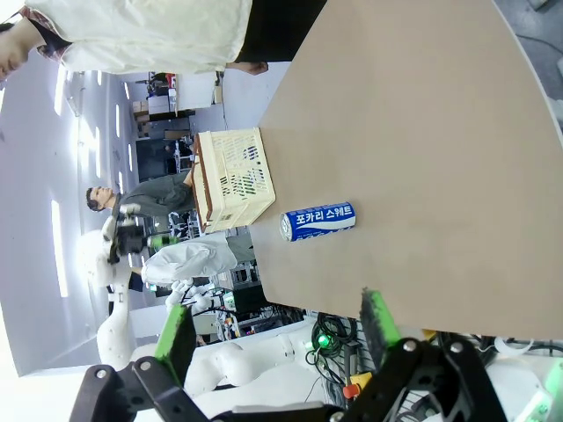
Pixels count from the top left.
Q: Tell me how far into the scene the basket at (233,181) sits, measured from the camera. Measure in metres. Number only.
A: 0.920
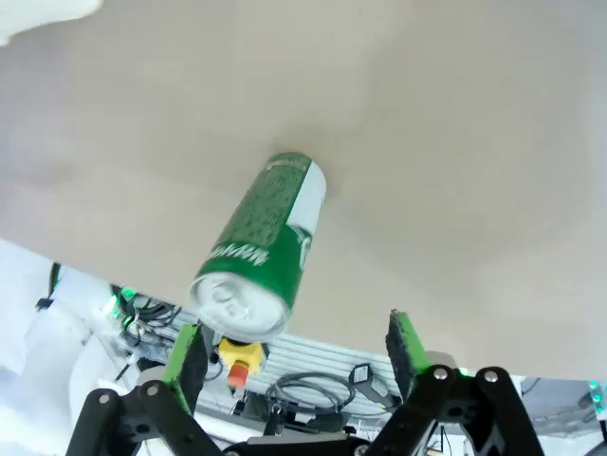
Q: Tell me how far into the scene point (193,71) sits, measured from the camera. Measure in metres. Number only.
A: 0.221
